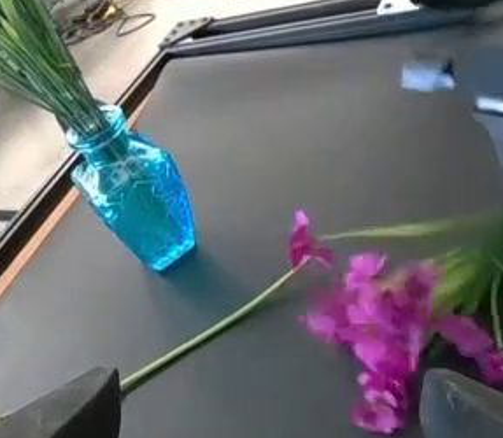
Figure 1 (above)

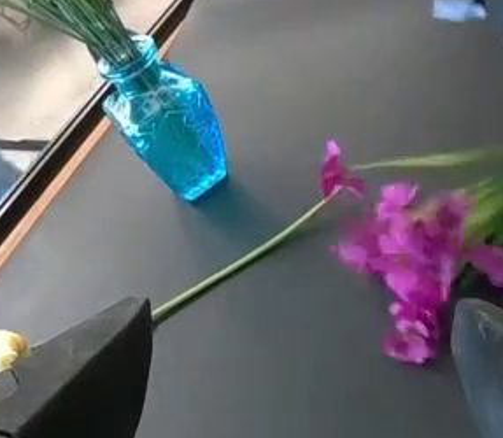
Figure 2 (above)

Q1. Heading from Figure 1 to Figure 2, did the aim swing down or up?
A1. down

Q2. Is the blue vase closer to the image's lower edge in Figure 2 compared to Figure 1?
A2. no

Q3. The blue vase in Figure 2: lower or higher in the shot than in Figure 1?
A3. higher

